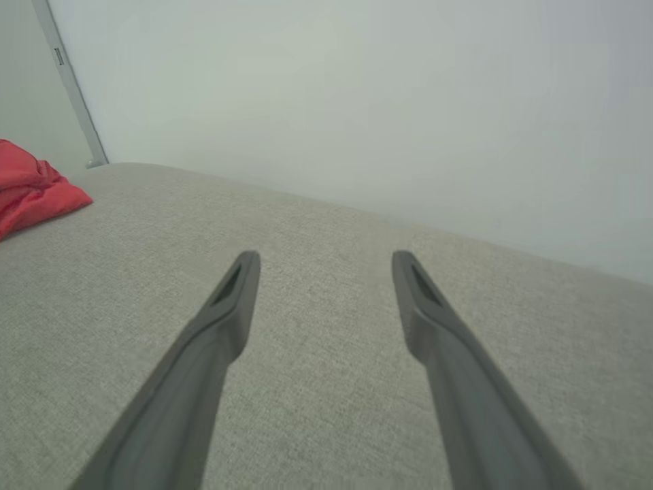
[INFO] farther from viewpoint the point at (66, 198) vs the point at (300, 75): the point at (300, 75)
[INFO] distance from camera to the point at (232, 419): 18cm
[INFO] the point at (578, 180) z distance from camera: 40cm
